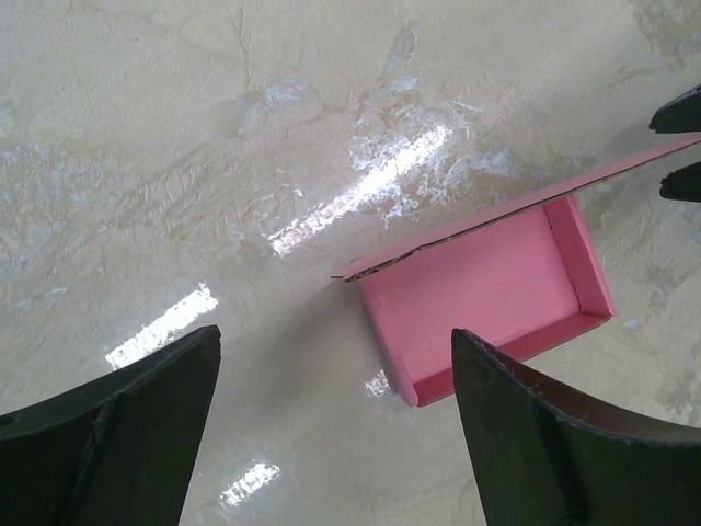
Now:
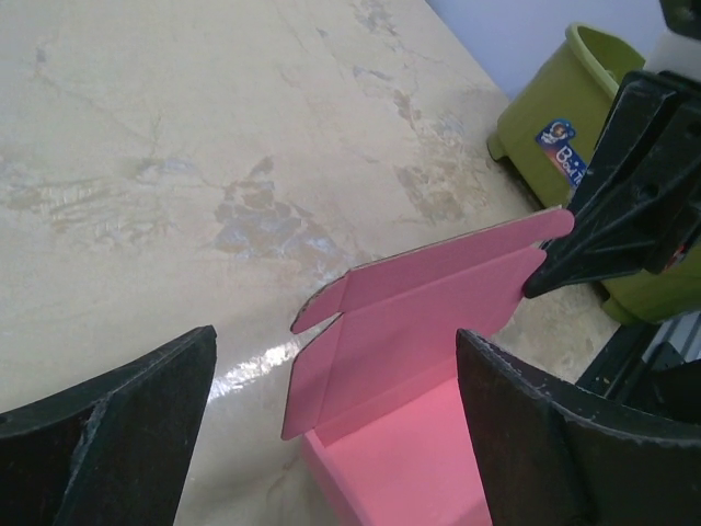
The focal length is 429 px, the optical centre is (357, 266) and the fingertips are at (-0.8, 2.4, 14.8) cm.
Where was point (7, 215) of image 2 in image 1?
[123, 238]
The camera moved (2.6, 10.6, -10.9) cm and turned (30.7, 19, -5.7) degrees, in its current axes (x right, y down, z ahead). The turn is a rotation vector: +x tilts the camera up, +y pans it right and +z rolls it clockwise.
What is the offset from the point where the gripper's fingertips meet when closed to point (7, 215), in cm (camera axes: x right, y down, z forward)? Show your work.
Match in image 1: (123, 238)
Lens distortion: small
With the camera's turn undone = (123, 238) rotated by (-30.7, -19, 5.7) degrees = (-173, 473)
Parallax in y = 473 - 215 = 258 px
Pixels from centre = 473 - 266 = 207 px
Depth = (focal length * move down - pixels from centre * move ahead) / parallax = (429 * 10.6 - 207 * (-10.9)) / 258 = (4547.4 - (-2256.3)) / 258 = 6803.7 / 258 = 26.4 cm
Right of the camera ~ -21.9 cm
Down from the camera ~ -3.2 cm
From the fingertips = (right, down, depth) - fingertips = (-21.9, -3.2, 26.4) - (-0.8, 2.4, 14.8) = (-21.1, -5.6, 11.6) cm
Is that point where the fingertips would close? no
